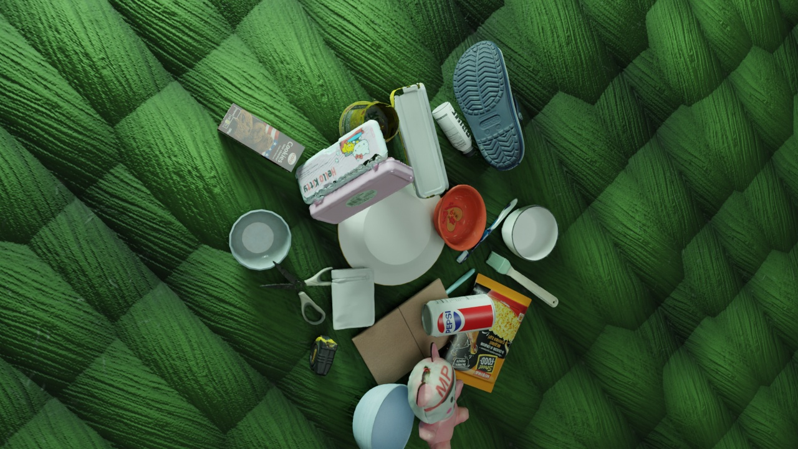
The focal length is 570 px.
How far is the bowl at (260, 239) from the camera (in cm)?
100.9
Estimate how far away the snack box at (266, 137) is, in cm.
99.7
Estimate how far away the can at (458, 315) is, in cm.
111.7
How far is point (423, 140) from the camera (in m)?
1.04
